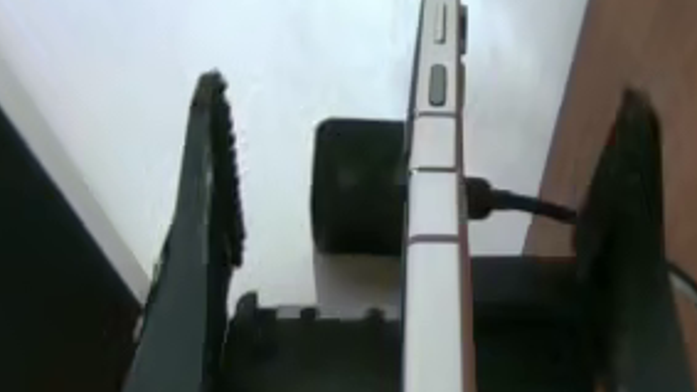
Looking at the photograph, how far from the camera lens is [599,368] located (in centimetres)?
20.4

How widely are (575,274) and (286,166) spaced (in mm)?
400

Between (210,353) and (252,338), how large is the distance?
0.036 m

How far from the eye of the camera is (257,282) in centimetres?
74.1

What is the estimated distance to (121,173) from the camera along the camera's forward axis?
0.552 metres

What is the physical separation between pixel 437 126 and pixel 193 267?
0.079m

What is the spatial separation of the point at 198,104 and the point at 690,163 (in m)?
0.413

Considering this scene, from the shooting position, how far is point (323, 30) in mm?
500

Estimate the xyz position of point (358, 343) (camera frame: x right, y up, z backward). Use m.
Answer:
(0.004, -0.042, -0.227)

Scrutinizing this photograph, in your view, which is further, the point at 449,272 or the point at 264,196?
the point at 264,196

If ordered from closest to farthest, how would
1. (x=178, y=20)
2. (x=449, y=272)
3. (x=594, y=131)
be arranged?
(x=449, y=272) < (x=178, y=20) < (x=594, y=131)

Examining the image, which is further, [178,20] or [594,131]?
[594,131]

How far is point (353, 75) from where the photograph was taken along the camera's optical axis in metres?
0.545

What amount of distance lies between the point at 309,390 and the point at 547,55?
0.458 m

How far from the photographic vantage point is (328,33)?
1.652 feet

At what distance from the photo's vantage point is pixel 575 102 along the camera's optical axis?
0.638 metres

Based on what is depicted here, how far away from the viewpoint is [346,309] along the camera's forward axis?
25.4 cm

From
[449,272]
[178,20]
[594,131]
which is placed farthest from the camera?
[594,131]

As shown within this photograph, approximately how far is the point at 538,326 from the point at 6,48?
33.0cm

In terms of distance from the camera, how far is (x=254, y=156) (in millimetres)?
583

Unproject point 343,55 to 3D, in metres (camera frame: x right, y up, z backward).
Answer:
(-0.001, 0.091, -0.526)

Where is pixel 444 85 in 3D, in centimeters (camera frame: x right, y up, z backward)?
(1.6, 1.8, -13.0)

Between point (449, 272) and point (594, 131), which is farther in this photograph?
point (594, 131)
